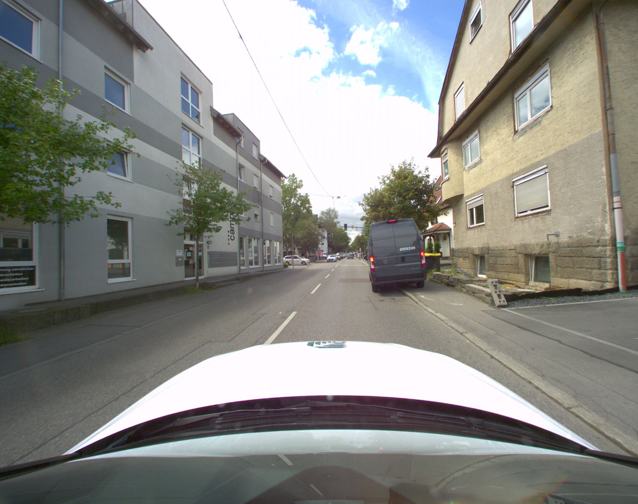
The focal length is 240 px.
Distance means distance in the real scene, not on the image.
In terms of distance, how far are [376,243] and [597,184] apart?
610 cm

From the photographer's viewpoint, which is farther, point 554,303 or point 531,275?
point 531,275

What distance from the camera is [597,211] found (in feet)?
21.1

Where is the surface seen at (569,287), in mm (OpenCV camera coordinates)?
(7458, 1100, 7232)

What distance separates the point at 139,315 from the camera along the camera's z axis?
23.0ft

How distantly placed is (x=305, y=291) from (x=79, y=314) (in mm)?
7027

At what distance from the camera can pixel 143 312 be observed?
730 cm

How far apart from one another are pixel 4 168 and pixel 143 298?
5.66m

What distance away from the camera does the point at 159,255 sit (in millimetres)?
11468

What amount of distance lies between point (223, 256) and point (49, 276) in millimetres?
9258

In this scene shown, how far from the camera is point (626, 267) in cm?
609

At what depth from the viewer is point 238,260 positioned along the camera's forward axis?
60.4 feet

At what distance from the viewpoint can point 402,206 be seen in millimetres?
17653

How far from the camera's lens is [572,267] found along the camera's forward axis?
281 inches

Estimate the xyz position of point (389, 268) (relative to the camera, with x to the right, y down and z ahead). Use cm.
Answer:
(245, 65, 882)

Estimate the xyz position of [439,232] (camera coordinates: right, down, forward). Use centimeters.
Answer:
(1298, -197, 2659)

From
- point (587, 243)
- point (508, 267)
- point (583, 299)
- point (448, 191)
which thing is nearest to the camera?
point (583, 299)

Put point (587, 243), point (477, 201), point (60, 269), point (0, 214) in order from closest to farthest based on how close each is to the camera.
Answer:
point (0, 214)
point (587, 243)
point (60, 269)
point (477, 201)

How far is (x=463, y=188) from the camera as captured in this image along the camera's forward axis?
13240 millimetres

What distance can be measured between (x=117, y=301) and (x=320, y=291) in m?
7.05

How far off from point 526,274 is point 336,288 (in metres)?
7.38

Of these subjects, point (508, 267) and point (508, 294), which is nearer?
point (508, 294)

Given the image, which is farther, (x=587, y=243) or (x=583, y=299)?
(x=587, y=243)
